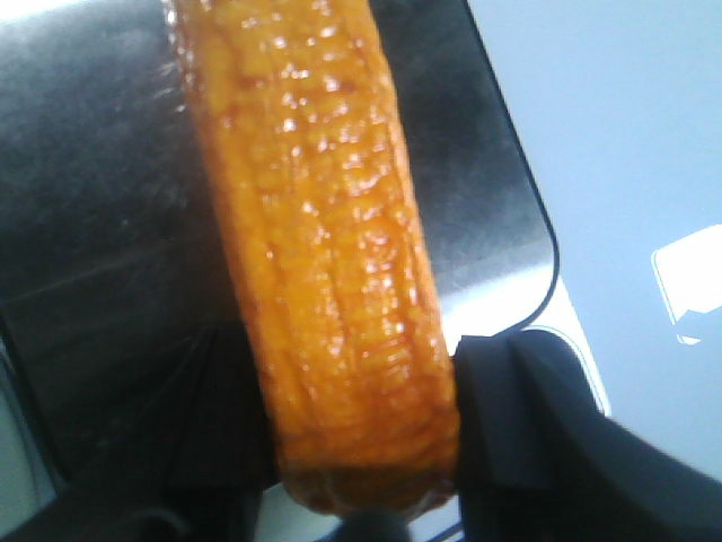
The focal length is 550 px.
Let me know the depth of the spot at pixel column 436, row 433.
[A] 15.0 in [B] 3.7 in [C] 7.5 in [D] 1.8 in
B
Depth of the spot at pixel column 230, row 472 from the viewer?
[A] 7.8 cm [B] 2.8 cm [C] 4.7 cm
A
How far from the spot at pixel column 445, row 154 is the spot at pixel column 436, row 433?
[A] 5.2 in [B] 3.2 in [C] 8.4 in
B
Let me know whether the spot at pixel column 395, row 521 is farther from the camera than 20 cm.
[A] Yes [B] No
B
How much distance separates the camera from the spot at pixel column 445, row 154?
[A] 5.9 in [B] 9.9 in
A
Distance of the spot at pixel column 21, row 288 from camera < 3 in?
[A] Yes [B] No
B
